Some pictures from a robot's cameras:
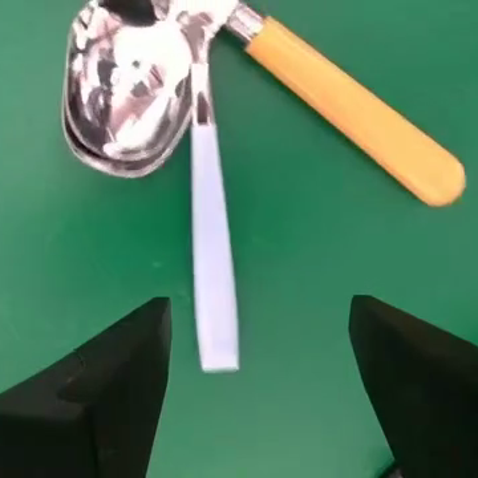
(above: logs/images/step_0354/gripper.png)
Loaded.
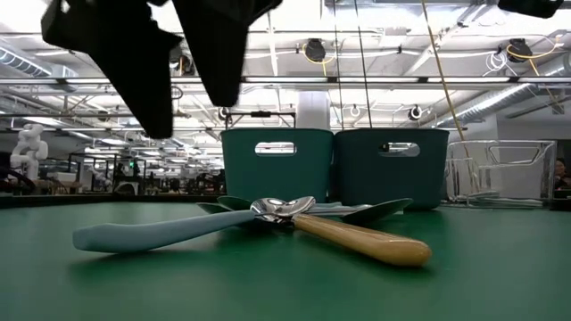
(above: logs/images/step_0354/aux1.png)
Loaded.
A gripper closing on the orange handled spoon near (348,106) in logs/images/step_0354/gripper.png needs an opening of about 1.7 cm.
